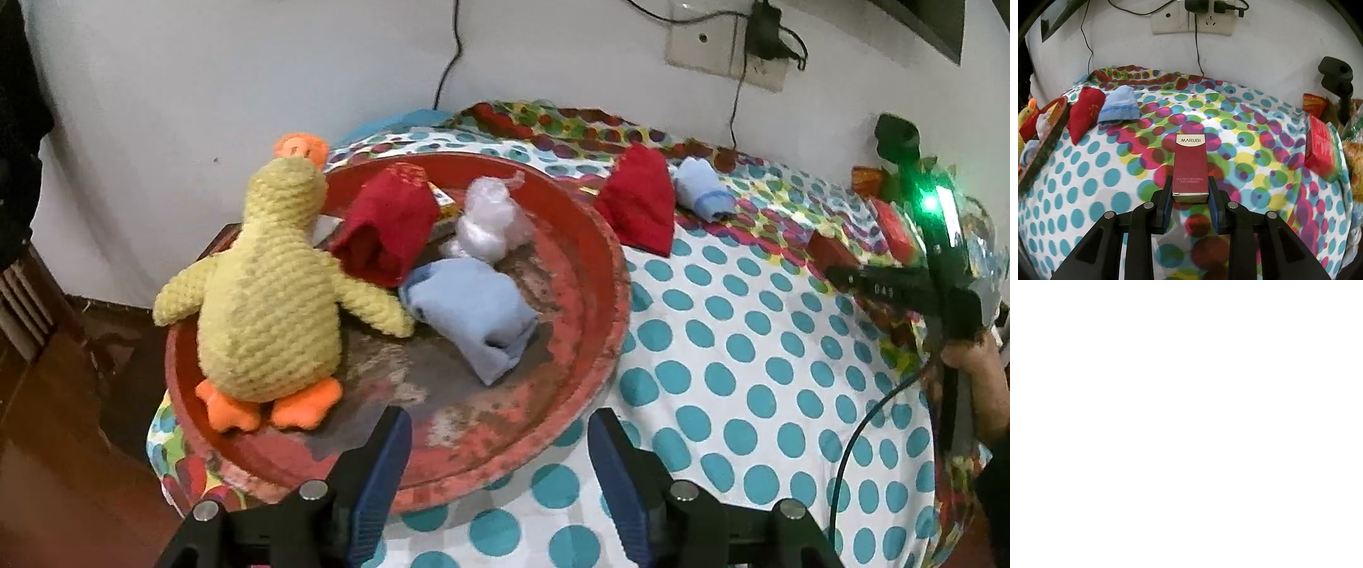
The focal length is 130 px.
Looking through the camera, the MARUBI box at 1190,168 is about 4 inches away.
The distance from point 1278,168 to point 1078,180 is 10 inches.
In terms of distance to the camera, between point 1251,50 and point 1253,92 the larger belongs to point 1253,92.
Checking point 1240,45 against point 1078,180, the one with less depth is point 1078,180.
In this image, the depth of point 1084,206 is roughly 4 inches.
The z-distance from the camera to point 1283,150 is 6 inches.
The 3D distance between point 1283,150 and the MARUBI box at 1190,168 comes to 5 inches.
